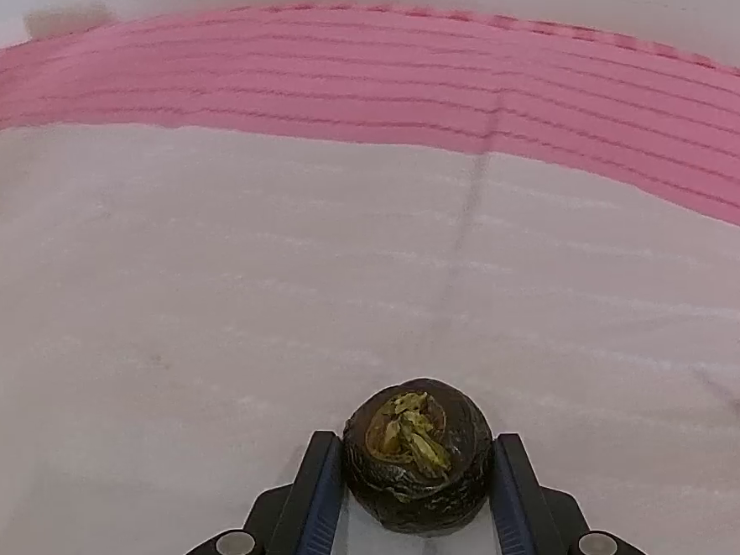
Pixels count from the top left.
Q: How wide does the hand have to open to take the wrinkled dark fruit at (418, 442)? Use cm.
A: Around 3.3 centimeters, I'd say.
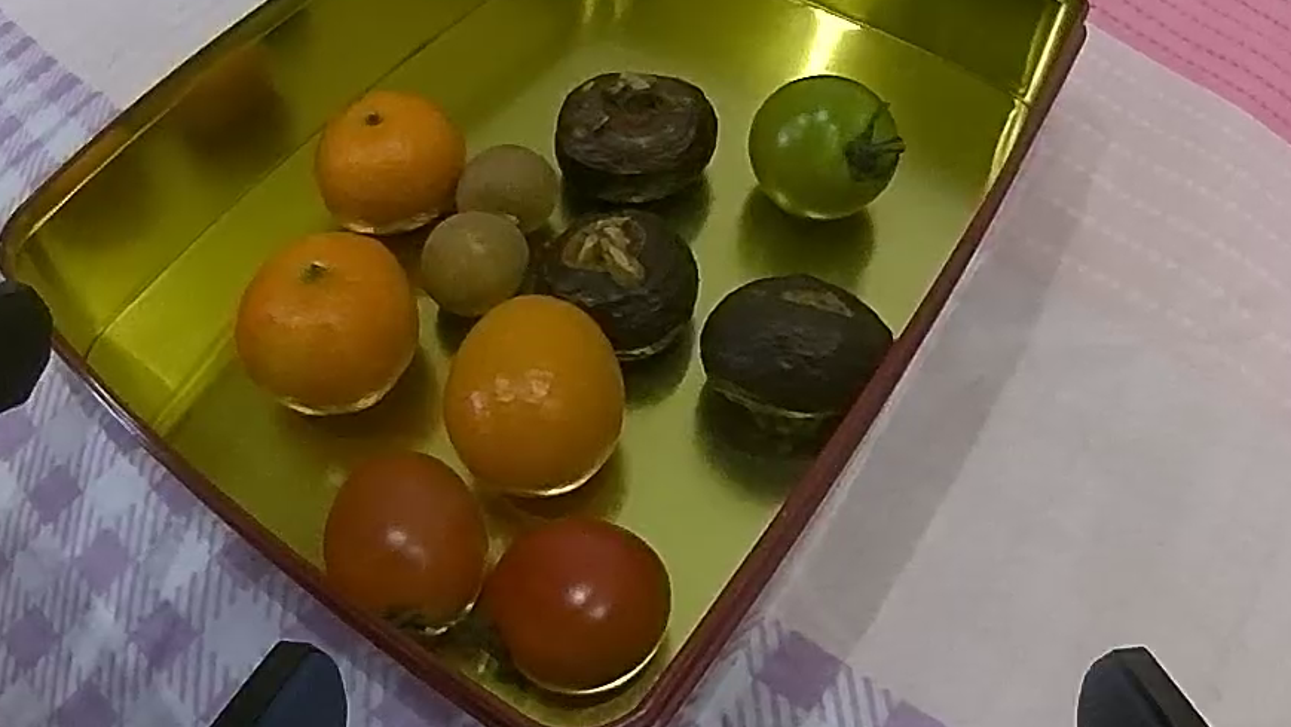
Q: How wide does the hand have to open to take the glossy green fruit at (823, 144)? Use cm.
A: Around 3.7 centimeters, I'd say.
